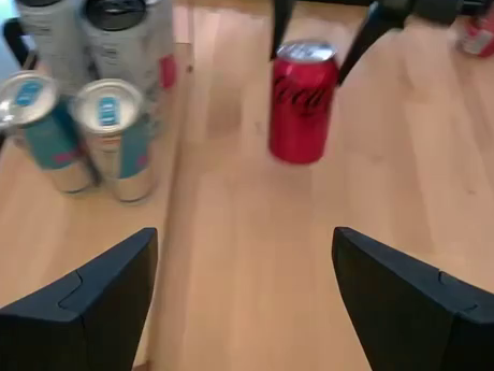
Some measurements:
Input: To move the lid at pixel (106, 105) toward the middle of the image, do I slide it left or right?
Output: right
Input: In the camera image, does the lid fail to be on the gripper's left?
Output: no
